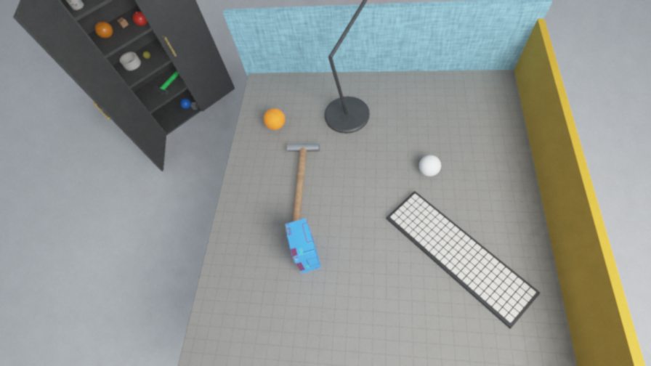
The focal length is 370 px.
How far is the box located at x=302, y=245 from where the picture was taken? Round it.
About 96 cm.
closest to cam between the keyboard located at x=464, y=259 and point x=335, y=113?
The keyboard located at x=464, y=259.
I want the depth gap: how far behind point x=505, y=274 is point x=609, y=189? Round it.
About 99 cm.
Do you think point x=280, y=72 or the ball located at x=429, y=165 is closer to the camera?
The ball located at x=429, y=165.
